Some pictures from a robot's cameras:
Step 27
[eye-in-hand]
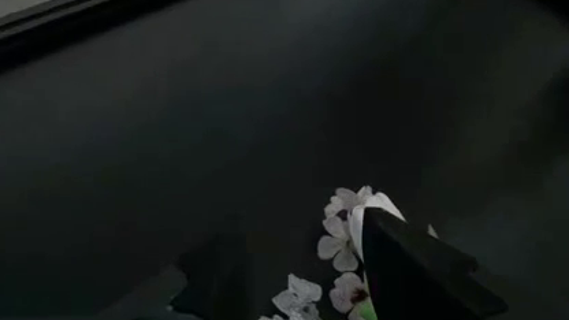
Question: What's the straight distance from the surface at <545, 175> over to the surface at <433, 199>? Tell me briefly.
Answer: roughly 11.8 cm

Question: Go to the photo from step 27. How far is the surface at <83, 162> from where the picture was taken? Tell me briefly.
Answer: 30.0 cm or so.

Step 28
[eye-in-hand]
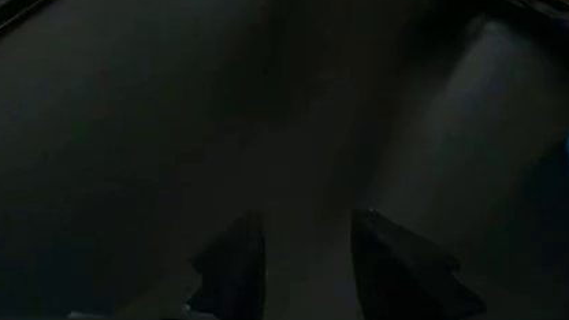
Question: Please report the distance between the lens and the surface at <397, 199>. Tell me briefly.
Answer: 40.2 cm.

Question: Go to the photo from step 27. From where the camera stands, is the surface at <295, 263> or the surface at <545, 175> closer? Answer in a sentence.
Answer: The nearer one is the surface at <295, 263>.

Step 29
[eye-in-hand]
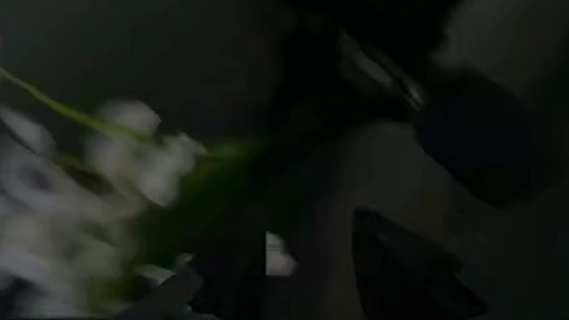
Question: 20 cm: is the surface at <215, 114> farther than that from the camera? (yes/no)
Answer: Yes

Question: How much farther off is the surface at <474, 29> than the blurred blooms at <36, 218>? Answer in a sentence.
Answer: It's 9.7 cm deeper.

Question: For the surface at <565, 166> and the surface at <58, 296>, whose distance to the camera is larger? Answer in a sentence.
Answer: The surface at <565, 166> is further.

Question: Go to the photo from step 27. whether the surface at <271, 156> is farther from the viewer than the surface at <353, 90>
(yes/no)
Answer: No

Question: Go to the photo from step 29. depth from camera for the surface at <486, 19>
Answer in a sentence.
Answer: The surface at <486, 19> sits about 41.2 cm away.

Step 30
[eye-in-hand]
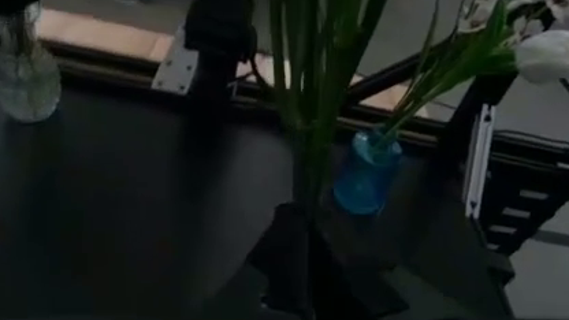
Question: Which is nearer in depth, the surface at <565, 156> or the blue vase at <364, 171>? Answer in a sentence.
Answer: The blue vase at <364, 171> sits closer.

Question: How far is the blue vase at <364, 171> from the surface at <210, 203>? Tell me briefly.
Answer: Around 17.6 cm, point to point.

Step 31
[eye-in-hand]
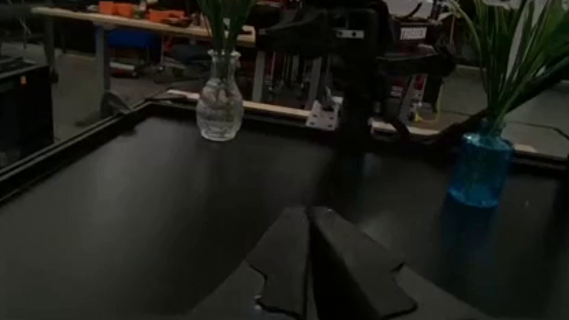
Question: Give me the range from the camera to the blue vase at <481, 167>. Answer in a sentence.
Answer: That's 57.1 cm.

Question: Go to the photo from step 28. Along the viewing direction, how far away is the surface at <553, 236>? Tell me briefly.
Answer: Depth: 41.3 cm.

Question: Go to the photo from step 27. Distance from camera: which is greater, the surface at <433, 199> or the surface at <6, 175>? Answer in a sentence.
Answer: The surface at <433, 199> is farther.

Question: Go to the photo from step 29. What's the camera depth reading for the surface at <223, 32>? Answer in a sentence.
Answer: It's roughly 37.8 cm from the lens.

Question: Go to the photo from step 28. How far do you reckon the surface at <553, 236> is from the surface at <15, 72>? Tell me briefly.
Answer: Around 51.6 cm, point to point.

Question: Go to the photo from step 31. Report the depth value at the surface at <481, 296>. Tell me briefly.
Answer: Roughly 40.2 cm from the viewpoint.

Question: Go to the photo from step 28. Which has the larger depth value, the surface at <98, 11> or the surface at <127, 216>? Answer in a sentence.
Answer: That would be the surface at <98, 11>.

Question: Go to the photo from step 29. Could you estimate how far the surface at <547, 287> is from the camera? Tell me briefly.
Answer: 33.8 cm.

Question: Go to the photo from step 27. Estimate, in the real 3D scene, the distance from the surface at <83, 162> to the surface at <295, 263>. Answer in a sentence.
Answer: It's about 16.0 cm.

